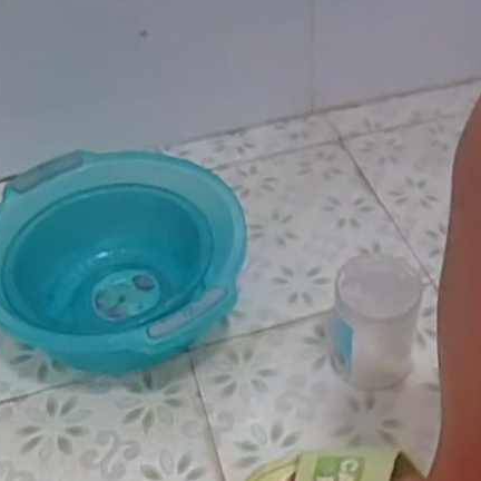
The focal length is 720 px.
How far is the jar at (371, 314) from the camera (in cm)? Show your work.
Edge pixels: (384, 254), (364, 388)
True size ≈ 14.1 cm
Size in the image = √((384 - 364)² + (388 - 254)²) = 135 px
Distance from the camera = focal length × true size / size in the image = 720 × 14.1 / 135 = 75.2 cm
